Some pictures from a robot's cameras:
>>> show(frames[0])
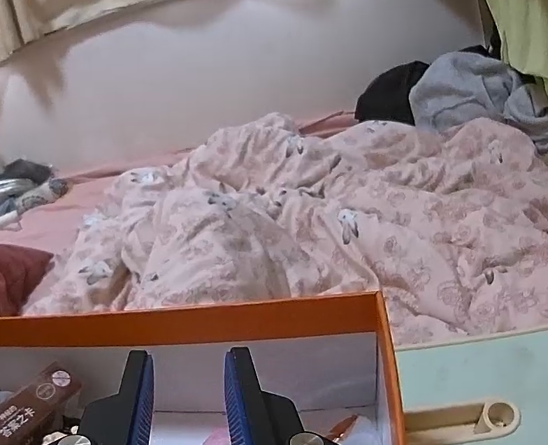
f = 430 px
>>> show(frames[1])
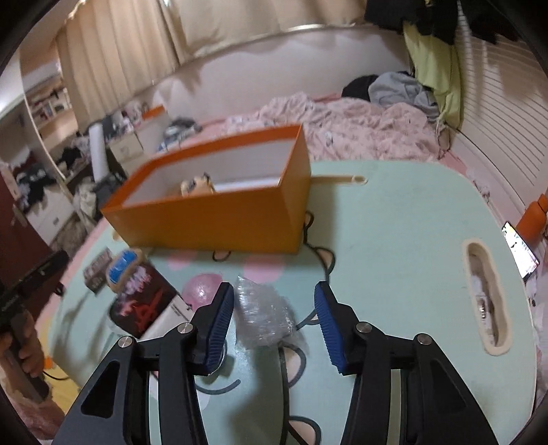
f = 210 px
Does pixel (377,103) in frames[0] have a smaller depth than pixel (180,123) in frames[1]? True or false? True.
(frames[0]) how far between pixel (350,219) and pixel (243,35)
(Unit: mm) 851mm.
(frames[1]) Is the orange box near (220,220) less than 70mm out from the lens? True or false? False.
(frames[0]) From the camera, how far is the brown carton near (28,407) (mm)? 157mm.
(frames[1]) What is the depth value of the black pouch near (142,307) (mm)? 127mm.
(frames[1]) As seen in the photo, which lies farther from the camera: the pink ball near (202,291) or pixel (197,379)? The pink ball near (202,291).
